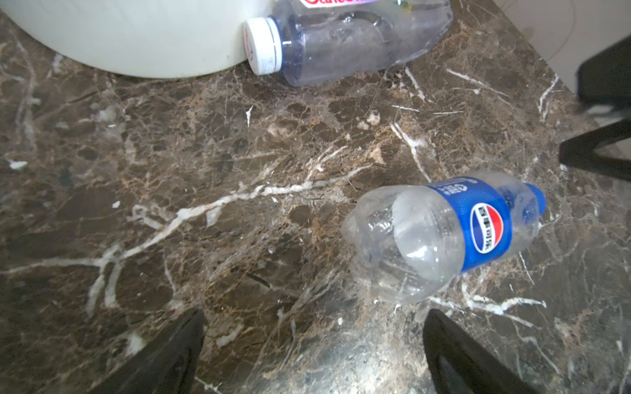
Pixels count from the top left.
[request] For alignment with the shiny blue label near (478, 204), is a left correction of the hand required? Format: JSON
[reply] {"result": false}
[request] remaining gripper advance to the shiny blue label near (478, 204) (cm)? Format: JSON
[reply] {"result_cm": 5}
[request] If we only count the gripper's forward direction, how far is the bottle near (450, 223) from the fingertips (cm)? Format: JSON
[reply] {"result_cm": 4}
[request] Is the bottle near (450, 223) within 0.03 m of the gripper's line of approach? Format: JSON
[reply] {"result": false}
